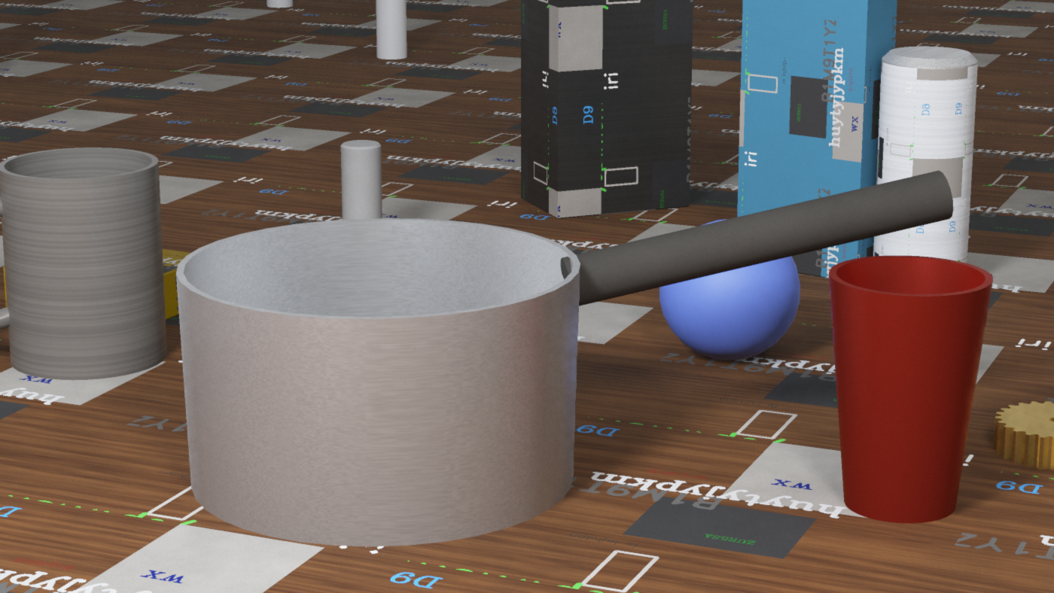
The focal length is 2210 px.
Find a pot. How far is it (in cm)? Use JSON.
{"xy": [433, 383], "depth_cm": 86.4}
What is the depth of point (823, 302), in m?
1.233
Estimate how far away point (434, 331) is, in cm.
85.8
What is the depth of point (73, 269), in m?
1.079
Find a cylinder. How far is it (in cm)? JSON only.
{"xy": [361, 180], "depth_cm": 132.6}
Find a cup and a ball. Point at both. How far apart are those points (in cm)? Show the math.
Cup: at (906, 380), depth: about 88.2 cm
Ball: at (734, 309), depth: about 108.7 cm
Difference across the image: about 5.6 cm
Depth difference = 108.7 - 88.2 = 20.5 cm
Distance = sqrt(difference across the image^2 + depth difference^2) = sqrt(5.6^2 + 20.5^2) = 21.3 cm
